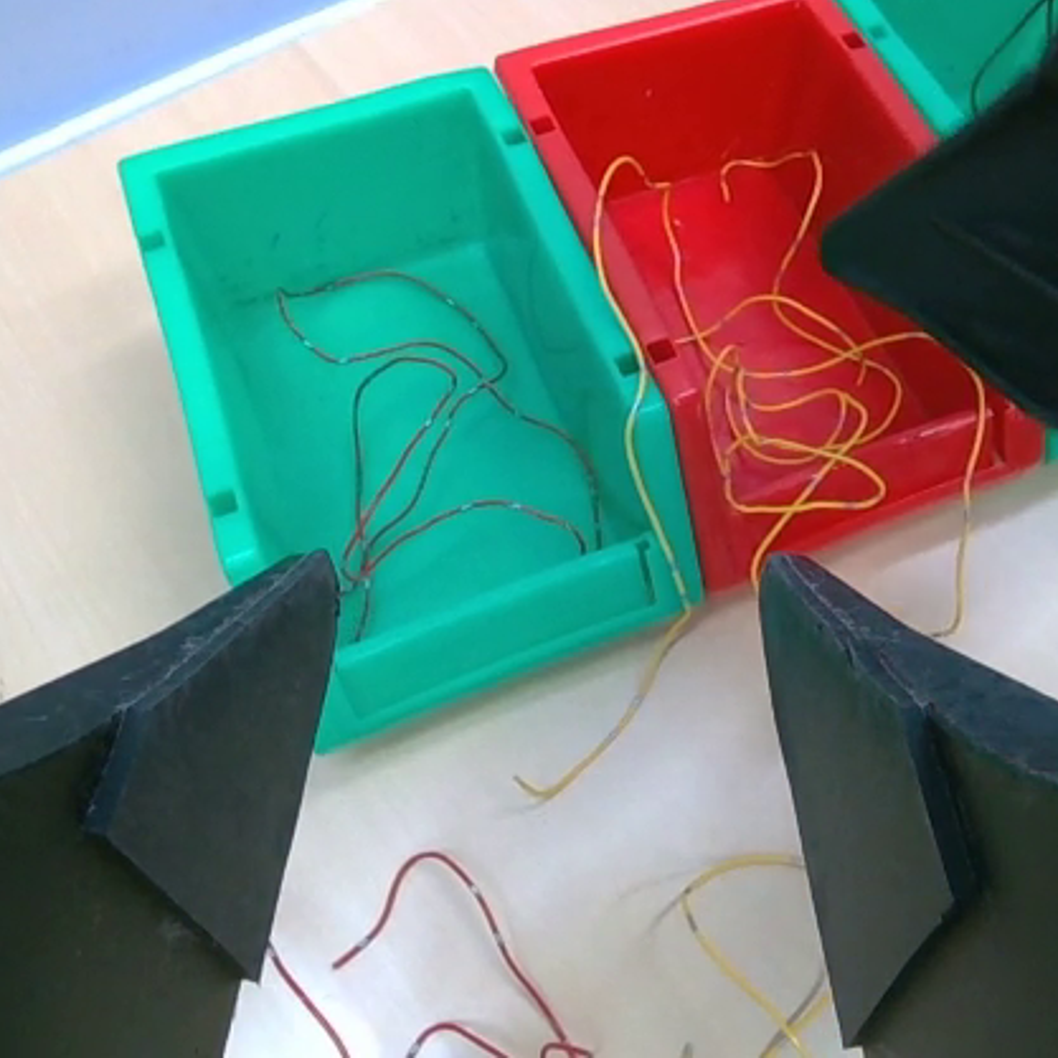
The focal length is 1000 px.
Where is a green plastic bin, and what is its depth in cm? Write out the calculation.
Position in the image: (412, 181)
Edge pixels: (336, 105), (487, 685)
Size in pixels = √((487 − 336)² + (685 − 105)²) = 599 px
Actual size ≈ 19.0 cm
Depth = focal length × actual size / size in pixels = 1000 × 19.0 / 599 = 31.7 cm
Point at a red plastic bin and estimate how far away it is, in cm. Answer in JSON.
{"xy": [762, 74], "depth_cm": 34.6}
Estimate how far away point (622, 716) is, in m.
0.307
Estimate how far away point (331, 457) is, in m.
0.340
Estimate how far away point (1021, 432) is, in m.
0.304
